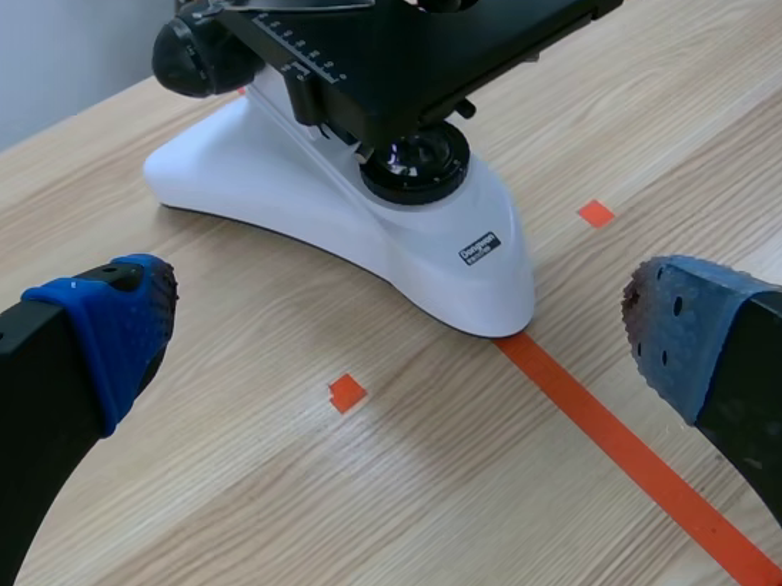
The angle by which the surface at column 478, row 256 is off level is 23°.
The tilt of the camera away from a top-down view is 33°.
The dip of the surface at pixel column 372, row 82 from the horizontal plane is 3°.
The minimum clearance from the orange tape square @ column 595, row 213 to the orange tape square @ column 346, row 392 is 19.4 centimetres.
